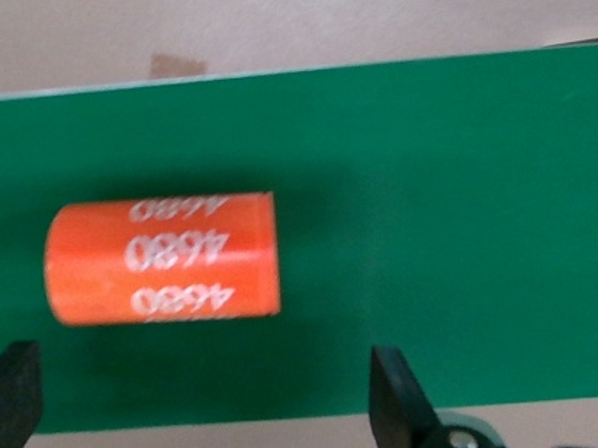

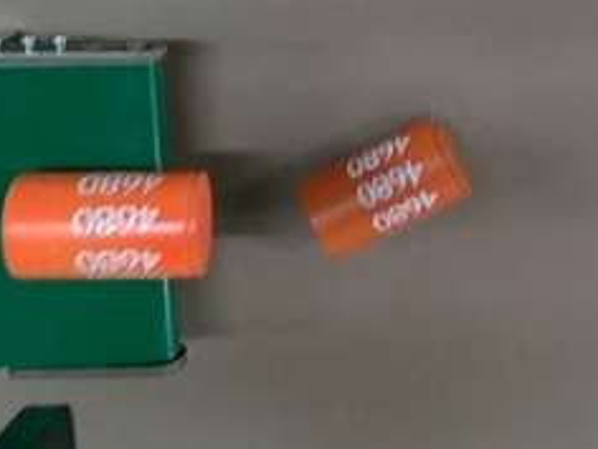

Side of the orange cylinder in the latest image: left.
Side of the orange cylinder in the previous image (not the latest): left.
